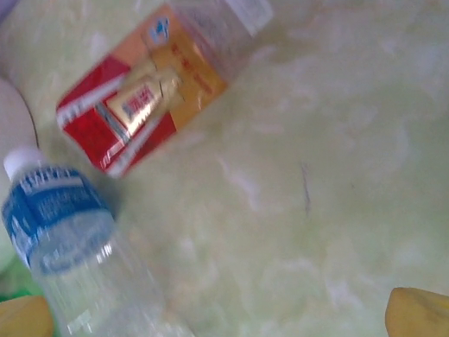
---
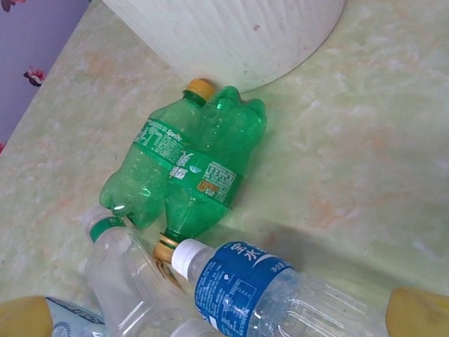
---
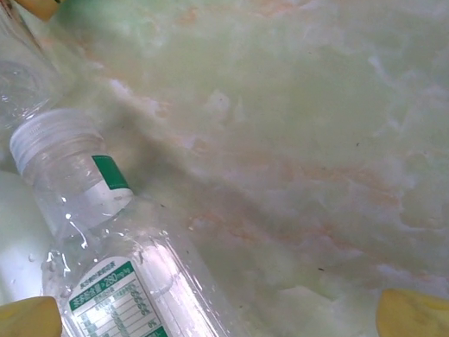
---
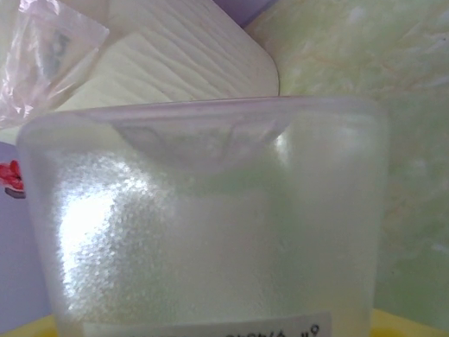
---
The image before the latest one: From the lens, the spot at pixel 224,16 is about 20 cm away.
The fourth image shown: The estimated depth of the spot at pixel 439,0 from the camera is 29 cm.
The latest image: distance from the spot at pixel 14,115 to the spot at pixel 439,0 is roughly 36 cm
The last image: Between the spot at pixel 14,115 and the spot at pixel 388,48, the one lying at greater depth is the spot at pixel 388,48.
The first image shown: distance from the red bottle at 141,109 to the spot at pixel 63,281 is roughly 11 cm
